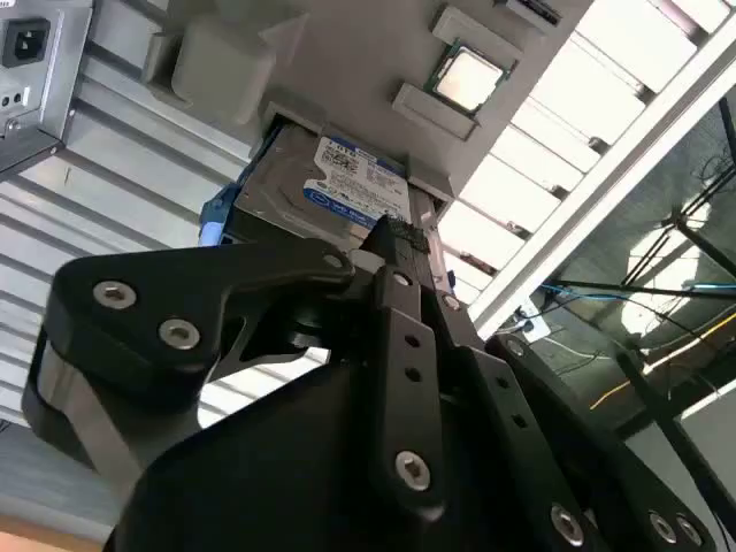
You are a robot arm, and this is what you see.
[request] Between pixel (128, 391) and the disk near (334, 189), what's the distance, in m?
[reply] It comes to 0.169 m.
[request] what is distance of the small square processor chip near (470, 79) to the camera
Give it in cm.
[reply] It's about 27.5 cm away.
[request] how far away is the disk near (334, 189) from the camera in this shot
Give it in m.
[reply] 0.225 m, roughly.
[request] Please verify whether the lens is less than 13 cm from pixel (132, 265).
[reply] Yep.
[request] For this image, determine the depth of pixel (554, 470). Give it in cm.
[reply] Estimated at 7.6 cm.
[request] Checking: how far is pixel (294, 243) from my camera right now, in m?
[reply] Approximately 0.111 m.
